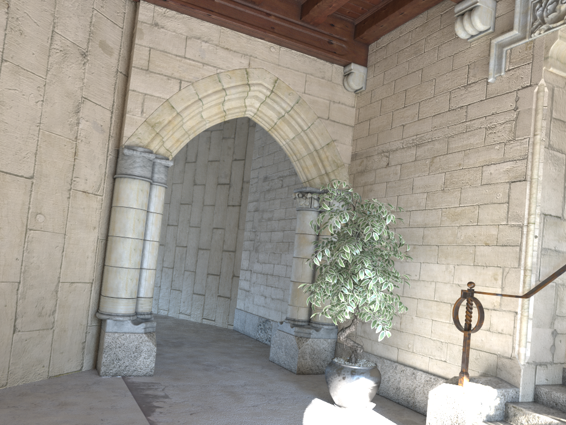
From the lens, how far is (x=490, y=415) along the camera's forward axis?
9.11 ft

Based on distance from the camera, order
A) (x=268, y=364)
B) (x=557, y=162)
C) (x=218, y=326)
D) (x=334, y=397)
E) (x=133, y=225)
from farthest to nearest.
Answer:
1. (x=218, y=326)
2. (x=268, y=364)
3. (x=133, y=225)
4. (x=334, y=397)
5. (x=557, y=162)

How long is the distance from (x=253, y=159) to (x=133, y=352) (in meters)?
3.86

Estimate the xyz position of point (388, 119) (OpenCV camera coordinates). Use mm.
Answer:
(930, -1024, 4323)

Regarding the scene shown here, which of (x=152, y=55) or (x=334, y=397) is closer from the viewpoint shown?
(x=334, y=397)

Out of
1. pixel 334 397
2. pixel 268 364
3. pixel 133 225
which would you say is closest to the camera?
pixel 334 397

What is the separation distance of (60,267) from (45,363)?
682 millimetres

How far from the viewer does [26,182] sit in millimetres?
3191

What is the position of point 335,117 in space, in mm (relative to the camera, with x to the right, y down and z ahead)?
(501, -1129, 4699)

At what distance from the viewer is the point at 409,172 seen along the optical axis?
13.1 ft

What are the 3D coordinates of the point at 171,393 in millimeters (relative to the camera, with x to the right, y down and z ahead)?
(-775, 1101, 3408)

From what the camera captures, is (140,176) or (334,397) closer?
(334,397)

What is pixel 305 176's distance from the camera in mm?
4766

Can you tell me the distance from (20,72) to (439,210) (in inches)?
118

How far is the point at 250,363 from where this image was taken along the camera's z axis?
471cm

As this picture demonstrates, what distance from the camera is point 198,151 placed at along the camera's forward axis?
769 cm

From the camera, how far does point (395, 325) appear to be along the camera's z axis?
3920 mm

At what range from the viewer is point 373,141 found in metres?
4.48

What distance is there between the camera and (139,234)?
3827 mm

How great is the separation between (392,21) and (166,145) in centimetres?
222

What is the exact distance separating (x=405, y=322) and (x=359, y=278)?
894mm

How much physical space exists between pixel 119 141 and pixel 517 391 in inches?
132

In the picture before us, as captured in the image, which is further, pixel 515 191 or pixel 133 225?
pixel 133 225
